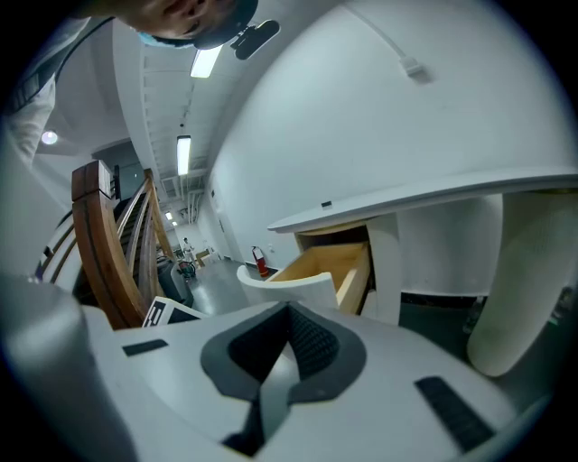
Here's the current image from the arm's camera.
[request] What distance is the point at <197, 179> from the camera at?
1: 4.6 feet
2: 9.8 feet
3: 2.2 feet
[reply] 2
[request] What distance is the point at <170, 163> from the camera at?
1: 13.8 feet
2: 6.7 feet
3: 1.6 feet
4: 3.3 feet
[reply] 2
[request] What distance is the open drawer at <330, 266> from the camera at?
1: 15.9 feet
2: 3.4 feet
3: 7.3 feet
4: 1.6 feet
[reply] 4
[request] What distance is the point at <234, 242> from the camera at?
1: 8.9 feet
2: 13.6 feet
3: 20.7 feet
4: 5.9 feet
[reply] 1
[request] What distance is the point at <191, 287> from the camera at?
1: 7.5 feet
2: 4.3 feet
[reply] 1
